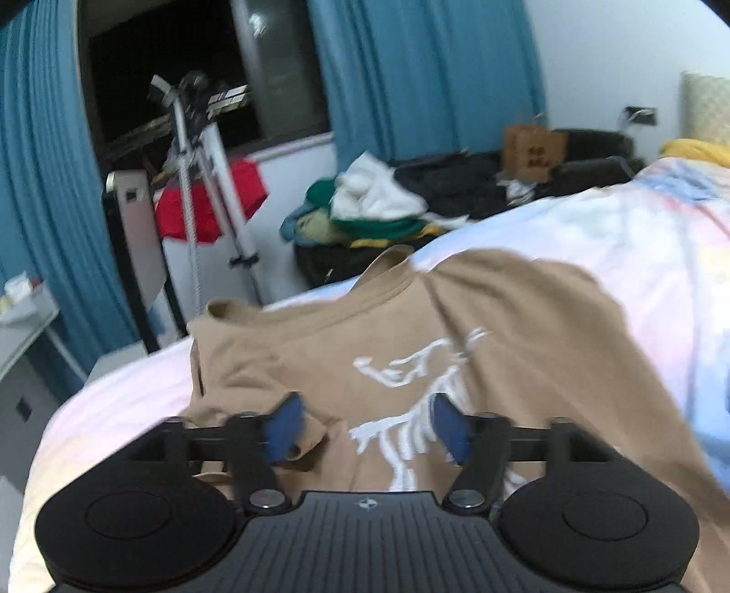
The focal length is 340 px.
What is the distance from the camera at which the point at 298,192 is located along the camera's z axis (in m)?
1.41

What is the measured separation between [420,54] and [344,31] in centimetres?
36.4

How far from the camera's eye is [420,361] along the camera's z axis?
0.800 feet

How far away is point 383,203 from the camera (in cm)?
97.5

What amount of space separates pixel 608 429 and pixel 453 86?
62.94 inches

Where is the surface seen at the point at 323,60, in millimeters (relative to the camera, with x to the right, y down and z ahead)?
(-192, -1023, 1101)

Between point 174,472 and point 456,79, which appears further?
point 456,79

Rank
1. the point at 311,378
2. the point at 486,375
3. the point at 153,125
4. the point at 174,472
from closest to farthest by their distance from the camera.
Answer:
1. the point at 174,472
2. the point at 486,375
3. the point at 311,378
4. the point at 153,125

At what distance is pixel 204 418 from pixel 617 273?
42.6cm

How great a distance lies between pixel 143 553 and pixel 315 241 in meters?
1.18

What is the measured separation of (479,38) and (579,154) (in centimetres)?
75.7

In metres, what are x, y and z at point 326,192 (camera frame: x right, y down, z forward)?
(-0.159, -0.434, 1.179)

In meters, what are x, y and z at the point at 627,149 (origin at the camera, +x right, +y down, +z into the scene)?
(1.155, -0.735, 1.081)

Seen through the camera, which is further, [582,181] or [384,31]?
[384,31]

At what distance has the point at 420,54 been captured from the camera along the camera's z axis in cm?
120.3

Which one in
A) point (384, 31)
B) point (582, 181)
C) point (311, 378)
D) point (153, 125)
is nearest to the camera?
point (311, 378)

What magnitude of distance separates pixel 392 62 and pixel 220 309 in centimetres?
139.5

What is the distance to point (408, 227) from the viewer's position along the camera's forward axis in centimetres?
100.6

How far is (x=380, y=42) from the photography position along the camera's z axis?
1.12m

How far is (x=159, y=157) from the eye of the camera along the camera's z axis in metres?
1.48

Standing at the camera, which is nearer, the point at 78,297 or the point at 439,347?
the point at 439,347

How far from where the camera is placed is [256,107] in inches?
51.12

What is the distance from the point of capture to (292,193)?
1.41 m
